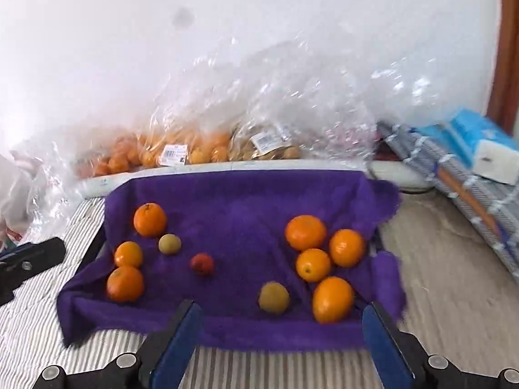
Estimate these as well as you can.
Which one is deeper in the image, the small greenish-brown fruit at (272,297) or the purple towel at (235,217)? the purple towel
How far does the purple towel at (235,217) sit from the small greenish-brown fruit at (272,297)? Roughly is fine. 128 mm
The small greenish-brown fruit at (272,297) — how wide is it in reality? Roughly is fine. 27 mm
